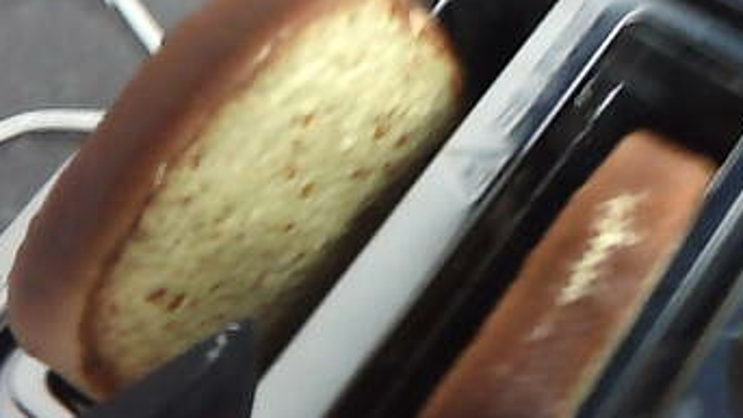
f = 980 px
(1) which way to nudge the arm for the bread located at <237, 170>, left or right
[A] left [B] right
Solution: A
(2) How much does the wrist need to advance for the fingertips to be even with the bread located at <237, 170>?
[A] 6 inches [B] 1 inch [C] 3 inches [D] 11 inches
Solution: C
